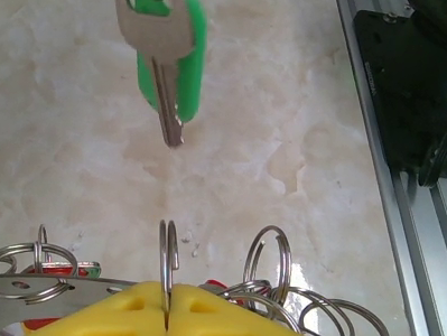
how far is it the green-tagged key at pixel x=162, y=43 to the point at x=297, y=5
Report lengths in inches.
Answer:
15.8 inches.
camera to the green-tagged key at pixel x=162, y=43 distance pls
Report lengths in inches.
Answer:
4.3 inches.
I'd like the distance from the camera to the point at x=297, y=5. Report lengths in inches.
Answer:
18.6 inches.
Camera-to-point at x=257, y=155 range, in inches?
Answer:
13.6 inches.
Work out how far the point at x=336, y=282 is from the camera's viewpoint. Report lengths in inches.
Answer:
11.9 inches.
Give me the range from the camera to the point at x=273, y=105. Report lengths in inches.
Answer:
15.0 inches.
